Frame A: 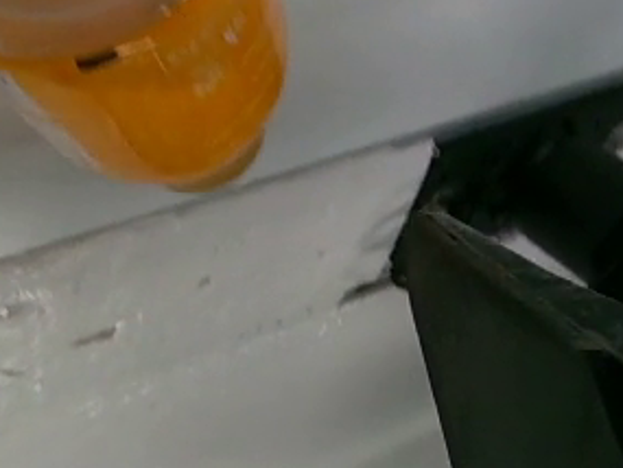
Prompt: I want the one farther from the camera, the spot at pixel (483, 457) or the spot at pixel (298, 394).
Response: The spot at pixel (298, 394)

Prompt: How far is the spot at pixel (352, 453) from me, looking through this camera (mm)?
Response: Roughly 630 millimetres

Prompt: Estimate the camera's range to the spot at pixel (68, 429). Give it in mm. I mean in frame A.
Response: Roughly 343 millimetres

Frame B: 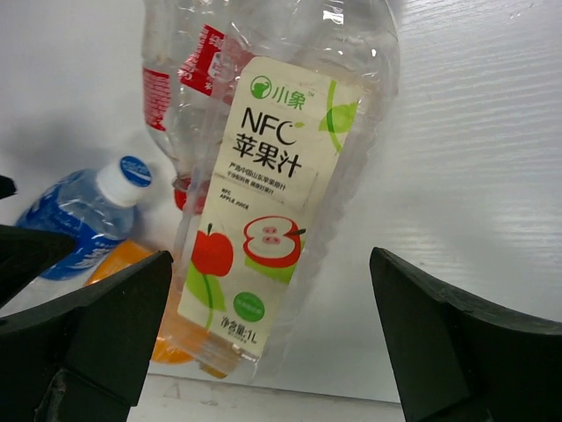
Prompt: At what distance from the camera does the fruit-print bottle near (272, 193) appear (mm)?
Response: Roughly 152 millimetres

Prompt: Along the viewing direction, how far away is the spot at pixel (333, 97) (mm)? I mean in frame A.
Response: Roughly 318 millimetres

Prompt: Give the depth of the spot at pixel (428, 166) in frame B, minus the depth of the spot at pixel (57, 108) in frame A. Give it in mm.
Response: 63 millimetres

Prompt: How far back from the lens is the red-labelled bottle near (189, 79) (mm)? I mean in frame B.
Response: Roughly 174 millimetres

